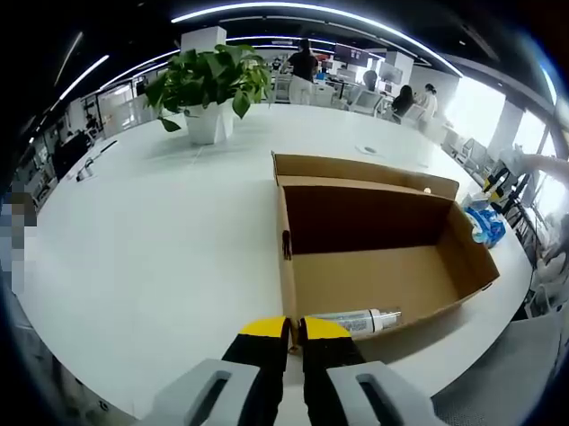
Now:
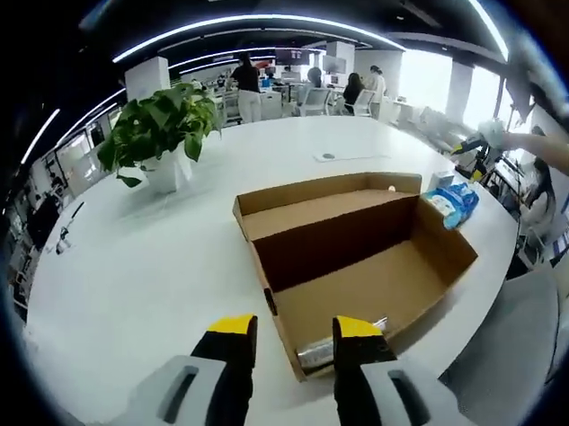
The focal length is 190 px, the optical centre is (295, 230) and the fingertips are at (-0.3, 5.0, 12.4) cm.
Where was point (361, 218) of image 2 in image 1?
[395, 204]
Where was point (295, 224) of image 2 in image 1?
[329, 184]
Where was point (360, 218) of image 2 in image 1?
[394, 203]
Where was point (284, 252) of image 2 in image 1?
[312, 211]
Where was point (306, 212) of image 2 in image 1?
[341, 183]
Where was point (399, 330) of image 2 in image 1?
[406, 324]
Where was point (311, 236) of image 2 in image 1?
[342, 205]
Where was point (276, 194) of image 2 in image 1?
[314, 163]
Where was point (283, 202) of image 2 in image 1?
[320, 173]
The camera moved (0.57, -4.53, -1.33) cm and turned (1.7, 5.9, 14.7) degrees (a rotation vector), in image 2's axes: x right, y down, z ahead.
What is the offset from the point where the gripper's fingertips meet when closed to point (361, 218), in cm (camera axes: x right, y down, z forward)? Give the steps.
Same point in image 1: (395, 204)
Lens distortion: too large to triangulate
Depth ≈ 25.7 cm
Right of the camera ≈ 9.3 cm
Down from the camera ≈ -1.6 cm
Offset = (right, down, depth) − fingertips = (9.3, -1.6, 25.7) − (-0.3, 5.0, 12.4) = (9.6, -6.6, 13.3) cm
Would the fingertips close on that exact spot? no
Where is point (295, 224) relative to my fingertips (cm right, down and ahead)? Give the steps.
Same point in image 1: (329, 184)
Lens distortion: small
Without the rotation = (329, 184) rotated by (-1.7, -5.9, -14.7) degrees = (297, 186)
Shift in y = 186 − 224 = -38 px
Pixels from centre = 186 − 230 = -44 px
Depth = (focal length × move down − pixels from centre × move ahead) ÷ shift = (190 × (-4.53) − (-44) × (-1.33)) ÷ (-38) = (-860.7 − 58.52) ÷ (-38) = -919.22 ÷ (-38) = 24.2 cm
Right of the camera = (x − centre x) × depth ÷ focal length = (295 − 295) × 24.2 ÷ 190 = 0.0 cm
Down from the camera = (y − centre y) × depth ÷ focal length = (224 − 230) × 24.2 ÷ 190 = -0.8 cm
Offset = (right, down, depth) − fingertips = (0.0, -0.8, 24.2) − (-0.3, 5.0, 12.4) = (0.3, -5.8, 11.8) cm
Would the fingertips close on that exact spot? no
